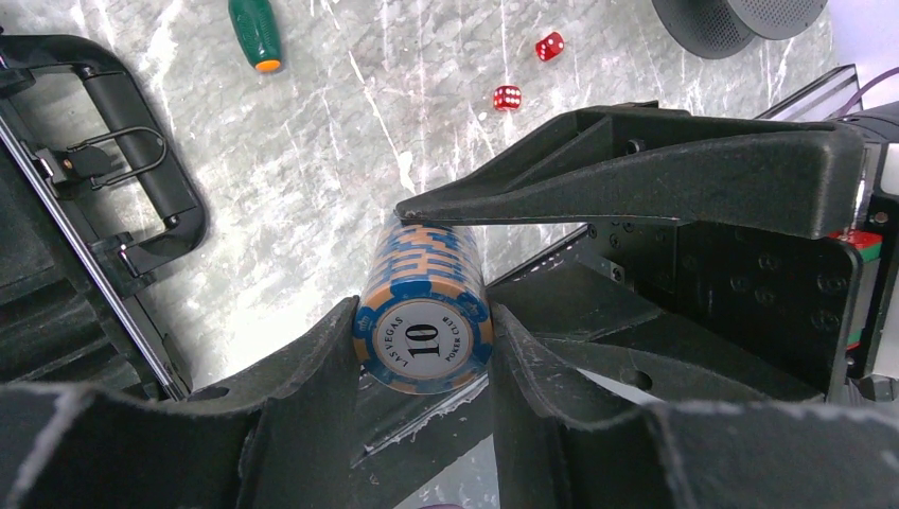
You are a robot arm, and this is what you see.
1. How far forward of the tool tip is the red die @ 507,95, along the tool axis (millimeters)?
262 mm.
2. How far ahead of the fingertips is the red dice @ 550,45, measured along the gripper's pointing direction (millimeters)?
307 mm.
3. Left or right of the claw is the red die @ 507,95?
Right.
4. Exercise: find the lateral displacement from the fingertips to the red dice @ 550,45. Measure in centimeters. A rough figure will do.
Right by 9 cm.
